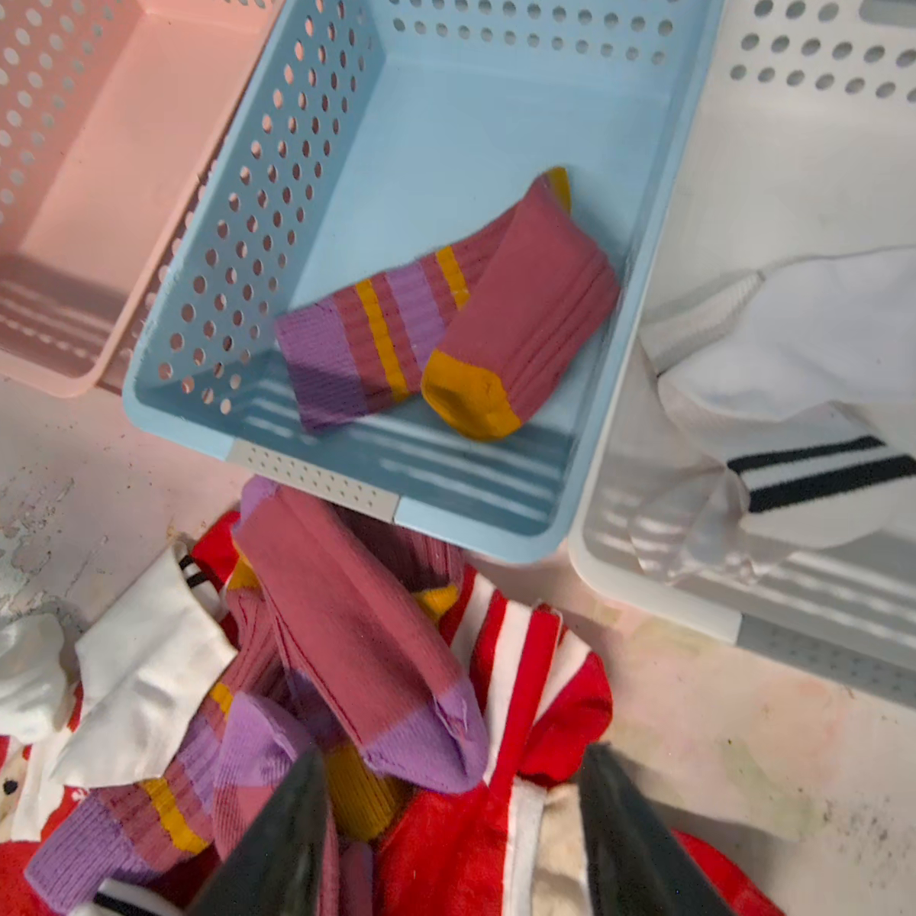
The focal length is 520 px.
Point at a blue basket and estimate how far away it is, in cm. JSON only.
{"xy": [410, 106], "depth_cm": 34.3}
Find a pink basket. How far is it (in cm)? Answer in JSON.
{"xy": [13, 224], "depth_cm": 36.1}
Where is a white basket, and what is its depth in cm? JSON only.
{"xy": [872, 135], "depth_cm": 28.9}
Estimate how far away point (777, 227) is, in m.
0.29
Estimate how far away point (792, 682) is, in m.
0.25
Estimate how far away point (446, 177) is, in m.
0.33
